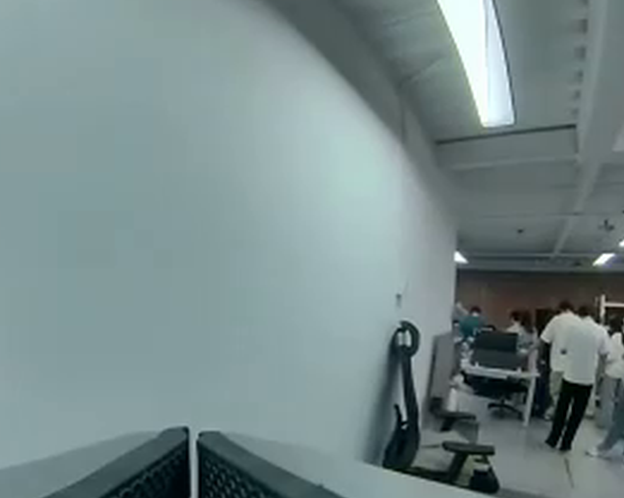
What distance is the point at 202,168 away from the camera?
0.83 metres

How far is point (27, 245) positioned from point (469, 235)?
5.50 meters

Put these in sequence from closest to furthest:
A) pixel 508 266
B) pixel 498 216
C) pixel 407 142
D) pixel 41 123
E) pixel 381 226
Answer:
pixel 41 123 → pixel 381 226 → pixel 407 142 → pixel 498 216 → pixel 508 266

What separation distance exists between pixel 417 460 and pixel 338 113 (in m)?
1.67

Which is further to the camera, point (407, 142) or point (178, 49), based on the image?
point (407, 142)

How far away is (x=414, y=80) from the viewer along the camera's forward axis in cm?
222.9

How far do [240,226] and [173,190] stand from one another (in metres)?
0.24

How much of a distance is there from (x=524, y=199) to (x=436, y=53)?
291.5 cm

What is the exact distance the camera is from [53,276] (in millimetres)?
510

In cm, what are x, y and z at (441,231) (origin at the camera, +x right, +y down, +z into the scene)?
(113.2, -15.5, 325.7)

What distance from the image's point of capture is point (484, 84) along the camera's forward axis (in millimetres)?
1614

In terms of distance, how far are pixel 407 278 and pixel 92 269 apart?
2007 millimetres

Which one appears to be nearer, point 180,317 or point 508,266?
point 180,317

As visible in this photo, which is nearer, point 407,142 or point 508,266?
point 407,142

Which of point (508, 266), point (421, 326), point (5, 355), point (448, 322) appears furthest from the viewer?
point (508, 266)

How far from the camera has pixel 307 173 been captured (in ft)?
4.13

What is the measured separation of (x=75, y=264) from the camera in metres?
0.55

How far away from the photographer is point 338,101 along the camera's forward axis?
150.4 centimetres

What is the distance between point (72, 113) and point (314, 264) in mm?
926

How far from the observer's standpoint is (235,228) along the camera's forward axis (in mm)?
934

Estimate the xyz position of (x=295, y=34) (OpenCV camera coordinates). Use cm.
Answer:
(-2.5, -77.7, 122.9)

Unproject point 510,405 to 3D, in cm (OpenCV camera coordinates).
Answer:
(312.7, 230.2, 529.9)

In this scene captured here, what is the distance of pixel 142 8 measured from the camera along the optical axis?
0.67 m
